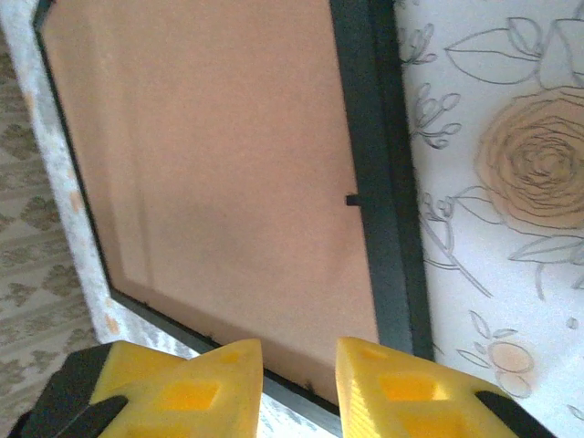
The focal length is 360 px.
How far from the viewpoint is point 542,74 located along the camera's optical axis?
0.093m

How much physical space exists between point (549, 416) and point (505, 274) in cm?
4.8

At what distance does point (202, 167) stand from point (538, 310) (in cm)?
17.8

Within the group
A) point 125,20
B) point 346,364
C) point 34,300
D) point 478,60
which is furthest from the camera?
point 34,300

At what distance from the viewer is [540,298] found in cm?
10.6

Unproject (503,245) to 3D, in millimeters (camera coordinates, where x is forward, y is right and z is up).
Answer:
(110, 65, -8)

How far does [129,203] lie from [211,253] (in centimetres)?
13.5

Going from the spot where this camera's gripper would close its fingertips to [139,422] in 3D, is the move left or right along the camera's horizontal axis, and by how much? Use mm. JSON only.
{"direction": "left", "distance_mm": 26}

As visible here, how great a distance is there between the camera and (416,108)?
0.391 ft

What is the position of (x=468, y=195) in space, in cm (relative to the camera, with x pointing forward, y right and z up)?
(11.4, 5.6, 0.7)

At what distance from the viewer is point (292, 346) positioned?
195 mm

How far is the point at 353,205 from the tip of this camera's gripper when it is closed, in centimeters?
6.4

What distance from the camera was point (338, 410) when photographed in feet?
0.582

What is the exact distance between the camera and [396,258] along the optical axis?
0.415 ft

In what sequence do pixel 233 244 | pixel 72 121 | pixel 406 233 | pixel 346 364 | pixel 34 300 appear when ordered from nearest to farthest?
1. pixel 346 364
2. pixel 406 233
3. pixel 233 244
4. pixel 72 121
5. pixel 34 300

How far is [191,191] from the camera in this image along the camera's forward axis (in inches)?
9.07

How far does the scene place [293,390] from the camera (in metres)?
0.198

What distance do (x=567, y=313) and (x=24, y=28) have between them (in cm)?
66.5

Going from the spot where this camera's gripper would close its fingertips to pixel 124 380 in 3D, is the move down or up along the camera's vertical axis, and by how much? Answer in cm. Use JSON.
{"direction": "down", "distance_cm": 3.1}

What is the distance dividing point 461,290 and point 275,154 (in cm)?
9.5

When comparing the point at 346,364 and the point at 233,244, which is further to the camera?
the point at 233,244

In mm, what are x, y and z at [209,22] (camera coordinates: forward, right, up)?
(174, -42, 97)

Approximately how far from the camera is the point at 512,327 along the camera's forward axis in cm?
11.5

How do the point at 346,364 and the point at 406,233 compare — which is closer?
the point at 346,364

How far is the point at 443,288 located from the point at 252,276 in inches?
4.30

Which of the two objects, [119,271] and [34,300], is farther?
[34,300]

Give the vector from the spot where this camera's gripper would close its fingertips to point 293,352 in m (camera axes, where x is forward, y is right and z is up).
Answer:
(0.102, -0.002, -0.038)
